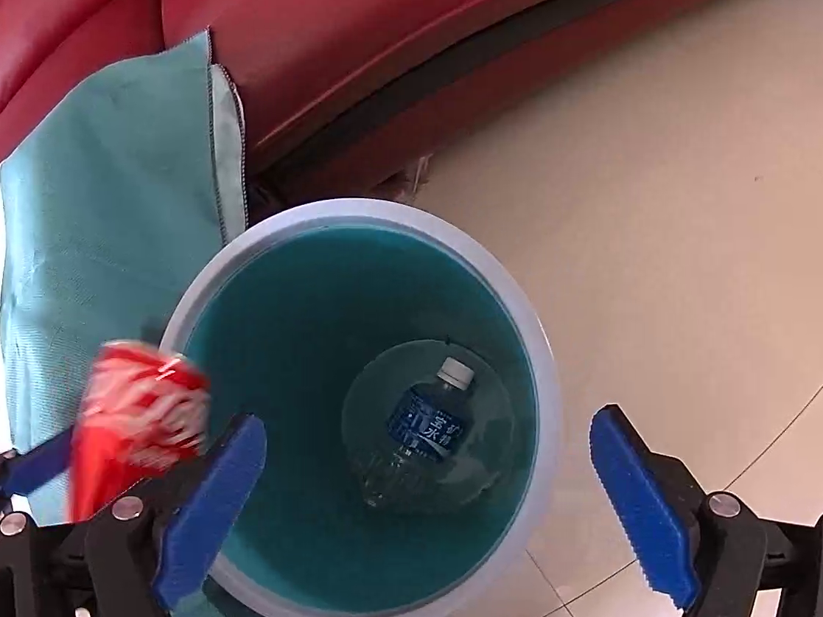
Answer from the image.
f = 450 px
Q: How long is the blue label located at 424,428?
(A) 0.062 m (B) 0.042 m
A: A
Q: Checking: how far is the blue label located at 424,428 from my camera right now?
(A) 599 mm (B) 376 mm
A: B
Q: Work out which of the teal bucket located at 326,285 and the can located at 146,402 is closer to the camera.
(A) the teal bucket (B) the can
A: B
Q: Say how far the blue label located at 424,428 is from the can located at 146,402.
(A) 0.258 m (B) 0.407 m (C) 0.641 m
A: A
